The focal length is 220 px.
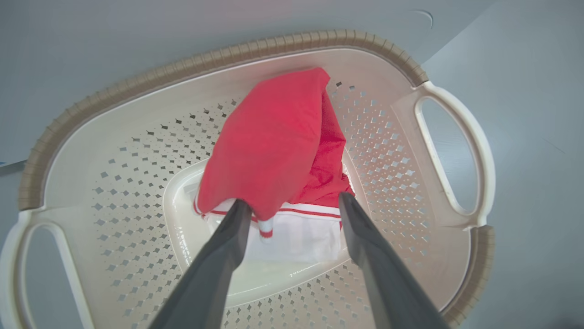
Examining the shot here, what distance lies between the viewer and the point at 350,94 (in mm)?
176

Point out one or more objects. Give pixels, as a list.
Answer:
- clothes (273,146)

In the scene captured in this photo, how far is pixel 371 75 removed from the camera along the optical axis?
157mm
